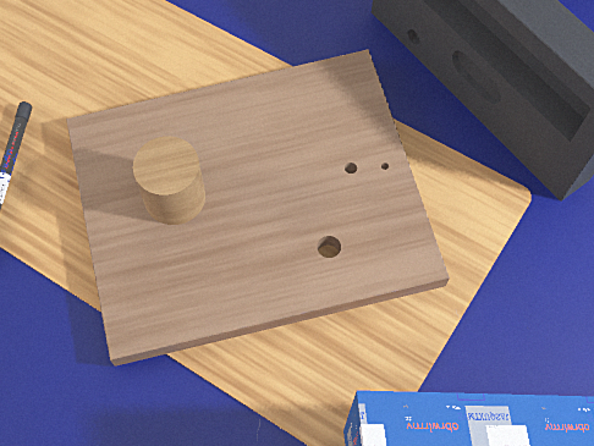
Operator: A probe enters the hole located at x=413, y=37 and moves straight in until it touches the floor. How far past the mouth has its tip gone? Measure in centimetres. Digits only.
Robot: 0.5
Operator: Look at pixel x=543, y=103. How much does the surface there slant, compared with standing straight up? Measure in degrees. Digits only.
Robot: 90
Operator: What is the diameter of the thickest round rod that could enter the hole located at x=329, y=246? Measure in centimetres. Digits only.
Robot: 1.4
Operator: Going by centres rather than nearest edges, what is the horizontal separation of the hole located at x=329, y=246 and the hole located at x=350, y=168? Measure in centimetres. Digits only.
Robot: 5.3
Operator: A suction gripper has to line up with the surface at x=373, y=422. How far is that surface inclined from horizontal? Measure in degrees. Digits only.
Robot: 26
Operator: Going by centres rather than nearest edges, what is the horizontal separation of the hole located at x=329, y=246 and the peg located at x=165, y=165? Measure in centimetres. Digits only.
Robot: 9.6
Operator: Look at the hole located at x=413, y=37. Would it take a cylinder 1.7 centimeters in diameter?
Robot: no
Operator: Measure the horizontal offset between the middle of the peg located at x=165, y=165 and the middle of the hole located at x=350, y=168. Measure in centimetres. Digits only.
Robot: 10.6
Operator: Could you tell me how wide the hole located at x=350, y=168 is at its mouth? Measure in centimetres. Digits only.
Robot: 0.8
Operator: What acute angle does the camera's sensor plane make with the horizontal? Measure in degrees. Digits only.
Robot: 25
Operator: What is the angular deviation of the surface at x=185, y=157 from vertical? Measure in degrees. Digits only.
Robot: 90
